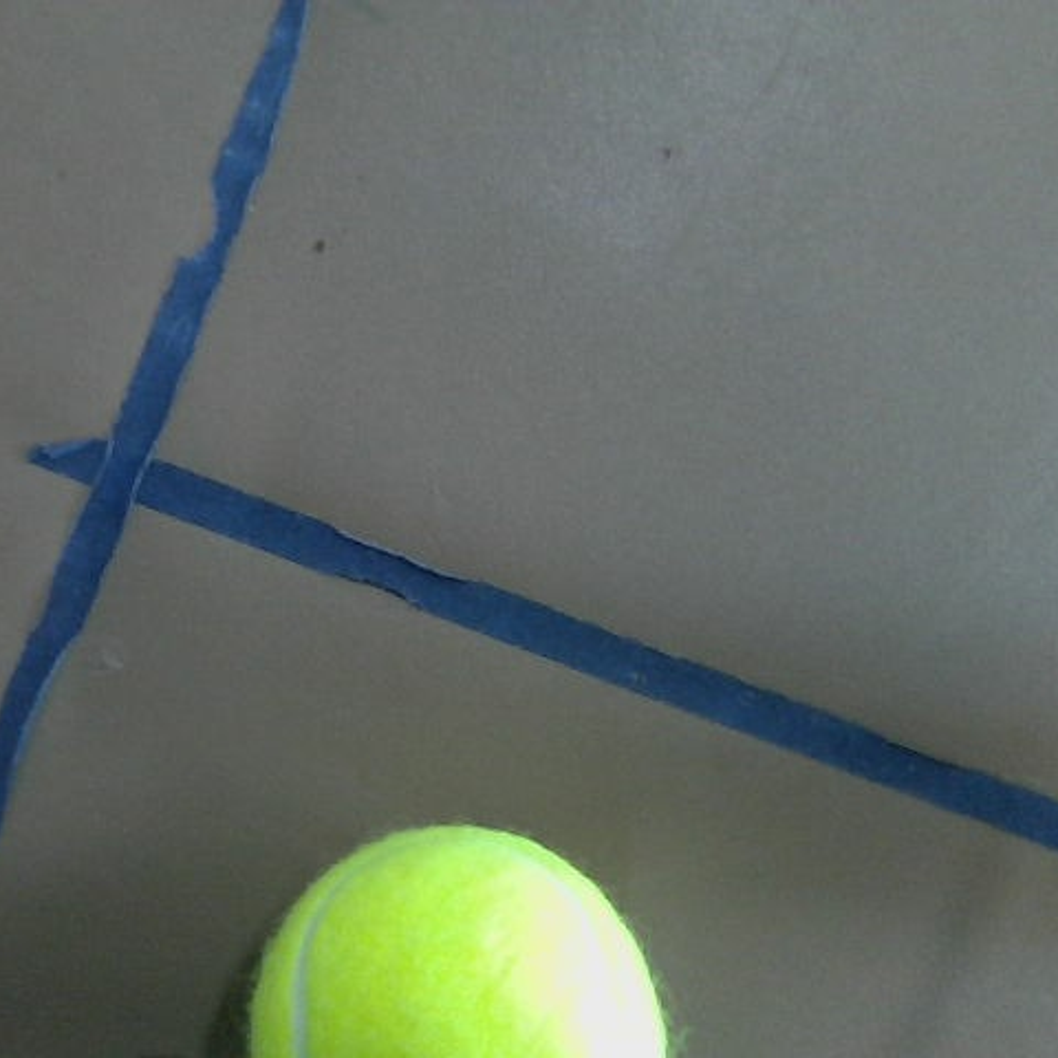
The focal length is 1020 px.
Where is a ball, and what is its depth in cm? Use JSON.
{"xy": [452, 942], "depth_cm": 15.1}
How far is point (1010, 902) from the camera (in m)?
0.209
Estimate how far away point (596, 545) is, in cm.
21.0
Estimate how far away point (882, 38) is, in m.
0.213
